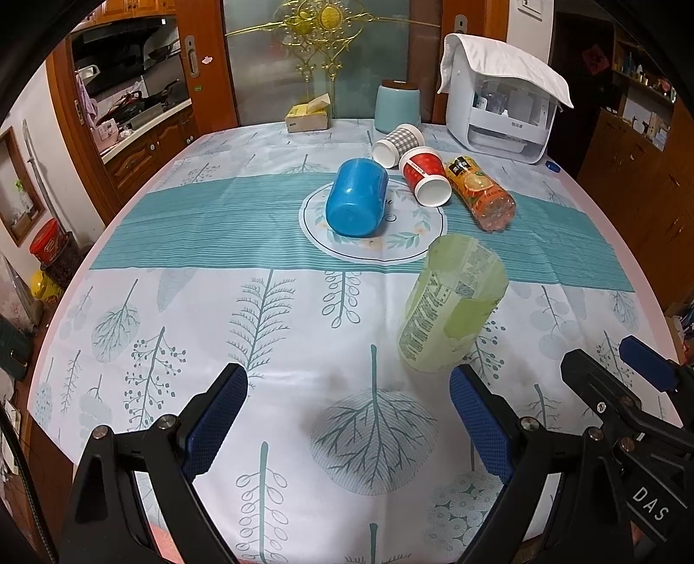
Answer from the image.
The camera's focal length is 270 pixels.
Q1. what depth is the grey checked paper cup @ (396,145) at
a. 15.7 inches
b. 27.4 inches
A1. a.

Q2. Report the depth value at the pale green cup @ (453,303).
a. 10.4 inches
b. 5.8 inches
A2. b.

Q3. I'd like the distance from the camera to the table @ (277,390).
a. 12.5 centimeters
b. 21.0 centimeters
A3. b.

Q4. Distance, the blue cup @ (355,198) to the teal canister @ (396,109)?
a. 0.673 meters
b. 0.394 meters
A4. b.

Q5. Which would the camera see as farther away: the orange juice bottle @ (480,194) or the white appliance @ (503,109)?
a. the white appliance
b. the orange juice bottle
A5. a.

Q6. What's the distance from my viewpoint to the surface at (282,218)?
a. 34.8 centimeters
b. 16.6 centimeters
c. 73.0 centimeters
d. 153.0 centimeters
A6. a.

